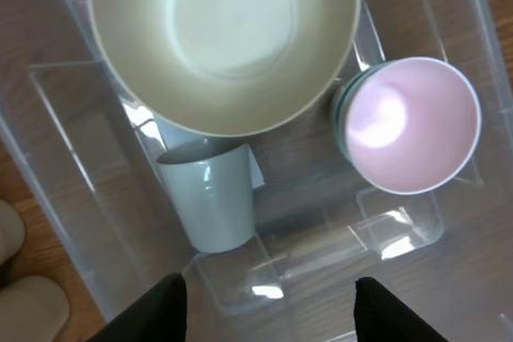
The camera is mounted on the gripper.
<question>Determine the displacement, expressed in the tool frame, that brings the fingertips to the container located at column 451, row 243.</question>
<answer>It's 17.9 centimetres to the right, 15.3 centimetres down and 21.1 centimetres forward.</answer>
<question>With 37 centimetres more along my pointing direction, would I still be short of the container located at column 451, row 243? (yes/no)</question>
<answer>no</answer>
